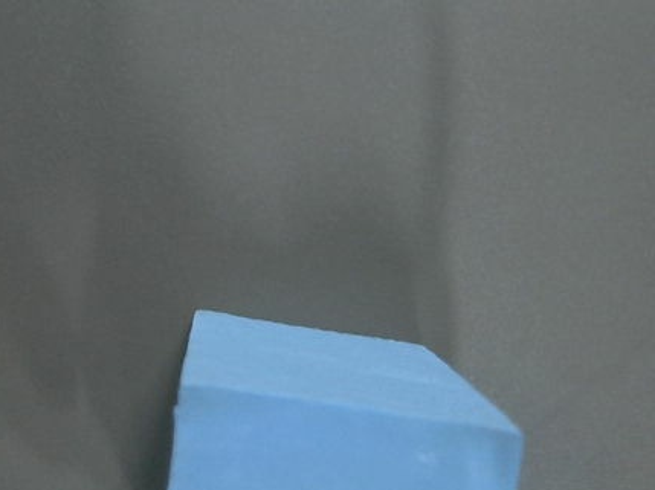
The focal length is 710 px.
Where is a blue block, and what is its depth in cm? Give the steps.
Pixel: (298, 420)
Opposite edges: (176, 412), (501, 412)
Size in the image = 501 - 176 = 325 px
Actual size: about 6.0 cm
Distance = focal length * actual size / size in the image = 710 * 6.0 / 325 = 13.1 cm
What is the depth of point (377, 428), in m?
0.120
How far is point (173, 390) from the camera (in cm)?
18.2
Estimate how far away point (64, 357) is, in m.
0.181
